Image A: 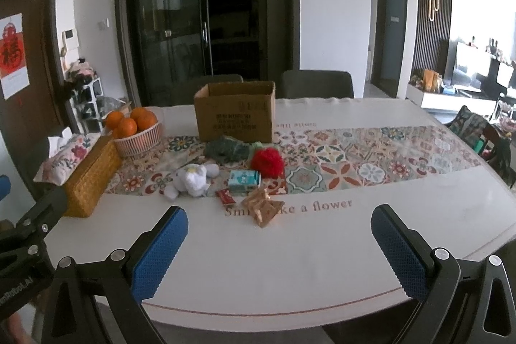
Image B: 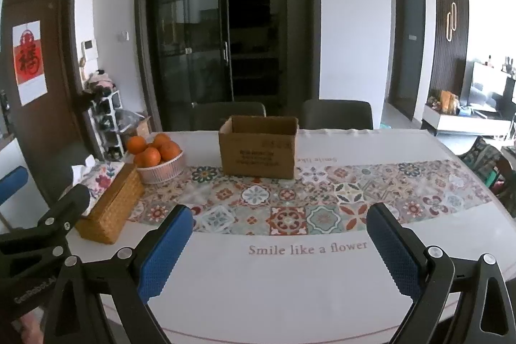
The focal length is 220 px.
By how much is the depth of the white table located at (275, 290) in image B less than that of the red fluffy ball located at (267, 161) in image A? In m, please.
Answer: 0.148 m
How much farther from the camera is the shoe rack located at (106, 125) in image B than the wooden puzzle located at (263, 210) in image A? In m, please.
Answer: 1.238 m
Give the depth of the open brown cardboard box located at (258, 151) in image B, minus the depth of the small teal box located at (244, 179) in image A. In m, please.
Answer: 0.159 m
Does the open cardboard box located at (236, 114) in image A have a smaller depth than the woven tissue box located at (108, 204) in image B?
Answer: no
